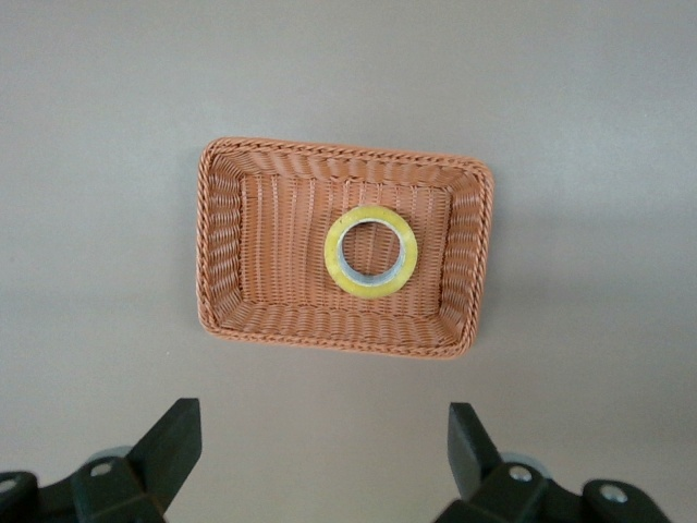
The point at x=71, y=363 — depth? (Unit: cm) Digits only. 59.9
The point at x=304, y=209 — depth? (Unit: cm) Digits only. 55.2
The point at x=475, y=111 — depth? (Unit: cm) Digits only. 53.2
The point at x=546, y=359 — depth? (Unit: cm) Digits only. 58.4
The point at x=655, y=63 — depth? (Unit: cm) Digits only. 51.8
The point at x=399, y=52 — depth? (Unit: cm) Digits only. 52.2
